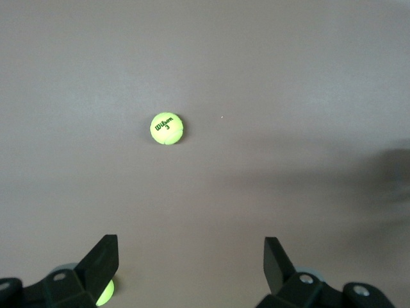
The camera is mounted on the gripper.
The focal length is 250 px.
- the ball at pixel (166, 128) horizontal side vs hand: left
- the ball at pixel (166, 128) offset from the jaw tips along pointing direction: 34.5 centimetres
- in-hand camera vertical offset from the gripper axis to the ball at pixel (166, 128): up 8.9 centimetres
